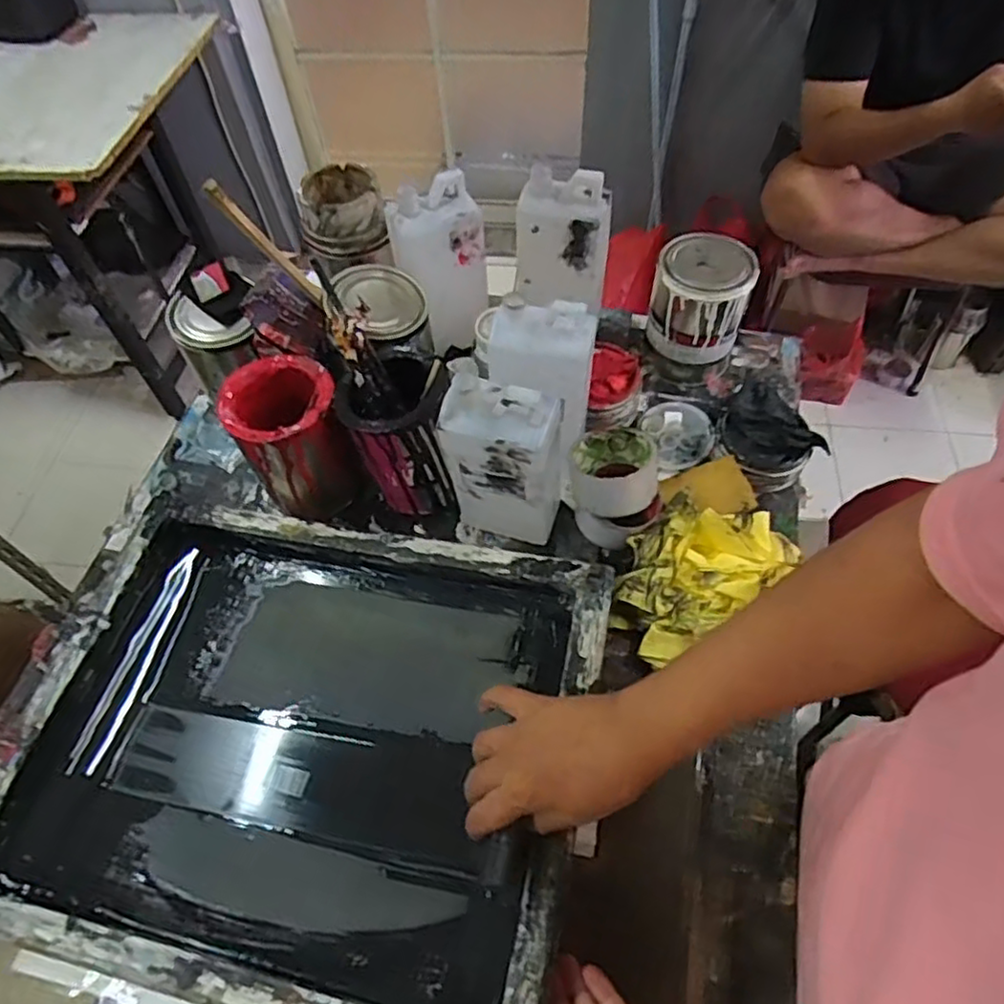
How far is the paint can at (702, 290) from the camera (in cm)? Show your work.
Edge pixels: (700, 231), (700, 365)
Physical span ≈ 15.8 cm
Span in pixels = 365 − 231 = 134 px
Focal length ≈ 670 px
Distance from the camera = focal length × physical span / span in pixels = 670 × 15.8 / 134 = 79.0 cm
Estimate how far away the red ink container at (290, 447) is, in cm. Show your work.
Edge pixels: (250, 361), (348, 506)
Physical span ≈ 18.3 cm
Span in pixels = √((348 − 250)² + (506 − 361)²) = 175 px
Distance from the camera = focal length × physical span / span in pixels = 670 × 18.3 / 175 = 70.1 cm
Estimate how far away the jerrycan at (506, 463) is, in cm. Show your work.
Edge pixels: (469, 358), (471, 528)
Physical span ≈ 15.4 cm
Span in pixels = √((471 − 469)² + (528 − 358)²) = 170 px
Distance from the camera = focal length × physical span / span in pixels = 670 × 15.4 / 170 = 60.7 cm
